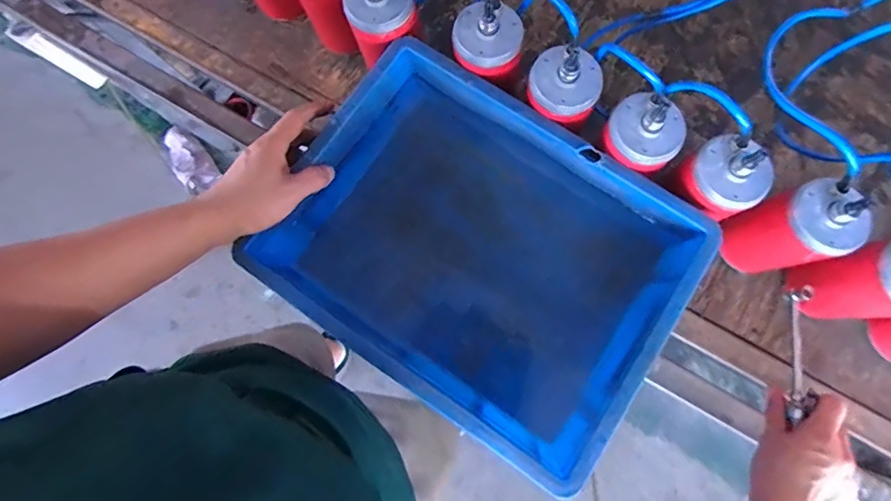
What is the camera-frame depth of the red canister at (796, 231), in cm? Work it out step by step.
Edges: (720, 247), (873, 214)
Real size across the line of sight ≈ 16.8 cm
Apparent size = sqrt((873 - 720)^2 + (247 - 214)^2) = 157 px
Focal length ≈ 500 px
Depth = focal length * real size / apparent size = 500 * 16.8 / 157 = 53.5 cm
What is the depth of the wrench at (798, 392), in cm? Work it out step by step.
Edges: (804, 288), (802, 422)
Real size across the line of sight ≈ 14.7 cm
Apparent size = sqrt((804 - 802)^2 + (422 - 288)^2) = 134 px
Depth = focal length * real size / apparent size = 500 * 14.7 / 134 = 54.9 cm
